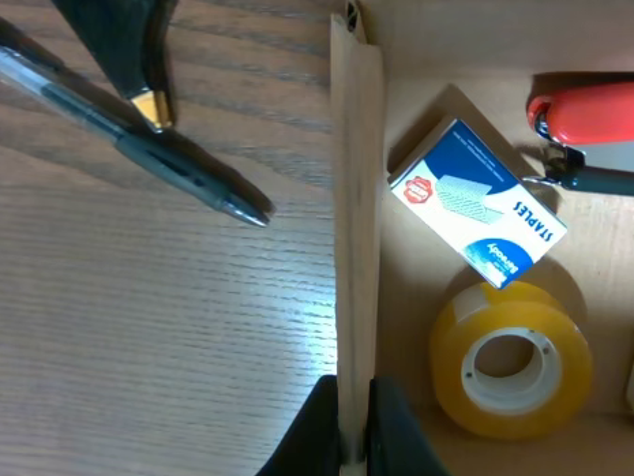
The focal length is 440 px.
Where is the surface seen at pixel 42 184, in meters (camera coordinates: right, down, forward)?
(-0.102, -0.020, 0.174)

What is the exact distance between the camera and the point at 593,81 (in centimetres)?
12.6

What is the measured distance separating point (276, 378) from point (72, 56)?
140 mm

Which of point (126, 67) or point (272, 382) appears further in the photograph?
point (272, 382)

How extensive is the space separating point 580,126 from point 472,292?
0.064 metres

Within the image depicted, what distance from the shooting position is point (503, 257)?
0.445ft

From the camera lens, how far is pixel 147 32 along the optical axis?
14.3cm

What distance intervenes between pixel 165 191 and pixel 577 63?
142 millimetres

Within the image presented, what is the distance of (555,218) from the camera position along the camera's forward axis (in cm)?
13.0

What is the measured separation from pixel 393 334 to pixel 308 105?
89 millimetres

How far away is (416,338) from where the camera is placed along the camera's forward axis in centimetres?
16.5

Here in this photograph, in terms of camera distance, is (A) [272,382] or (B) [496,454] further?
(A) [272,382]

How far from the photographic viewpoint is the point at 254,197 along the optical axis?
0.164 metres

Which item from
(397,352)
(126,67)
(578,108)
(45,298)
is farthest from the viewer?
(45,298)

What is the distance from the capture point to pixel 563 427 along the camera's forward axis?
6.20 inches

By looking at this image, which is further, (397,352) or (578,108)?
(397,352)

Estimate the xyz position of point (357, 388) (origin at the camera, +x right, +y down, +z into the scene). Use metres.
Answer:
(0.007, 0.026, 0.078)

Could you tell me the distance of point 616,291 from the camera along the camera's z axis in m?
0.148

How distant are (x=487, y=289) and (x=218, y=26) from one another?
126 mm

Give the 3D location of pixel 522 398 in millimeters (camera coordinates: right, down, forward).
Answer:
(74, 58, 153)

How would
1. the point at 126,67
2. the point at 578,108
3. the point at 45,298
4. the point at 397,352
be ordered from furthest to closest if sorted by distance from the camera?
the point at 45,298
the point at 397,352
the point at 126,67
the point at 578,108

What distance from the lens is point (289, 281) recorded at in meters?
0.171

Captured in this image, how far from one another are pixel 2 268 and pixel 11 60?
3.22 inches
